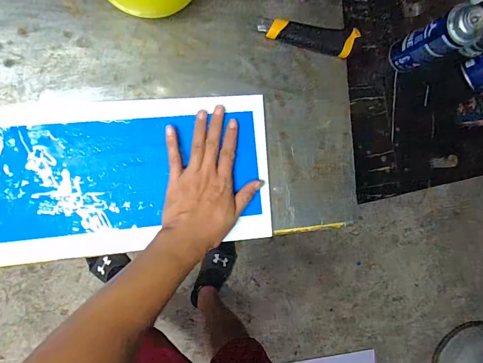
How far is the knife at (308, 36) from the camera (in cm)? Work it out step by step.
Edges: (257, 23), (360, 37)
True span parallel to the image plane ≈ 14.6 cm
Span in pixels = √((360 − 257)² + (37 − 23)²) = 104 px
Focal length ≈ 340 px
Depth = focal length × true span ÷ span in pixels = 340 × 14.6 ÷ 104 = 47.7 cm
